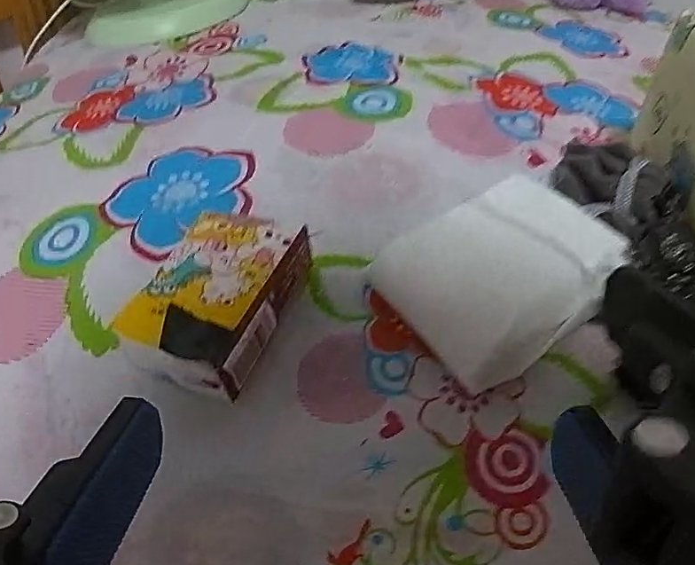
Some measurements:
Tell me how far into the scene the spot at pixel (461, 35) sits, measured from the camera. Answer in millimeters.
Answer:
418
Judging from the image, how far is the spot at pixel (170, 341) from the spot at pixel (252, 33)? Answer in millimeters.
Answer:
354
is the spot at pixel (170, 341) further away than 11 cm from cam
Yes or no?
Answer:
yes
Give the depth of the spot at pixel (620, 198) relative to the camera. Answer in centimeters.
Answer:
21.6
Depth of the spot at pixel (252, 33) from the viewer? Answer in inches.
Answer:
17.3
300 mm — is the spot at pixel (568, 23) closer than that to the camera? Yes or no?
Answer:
no
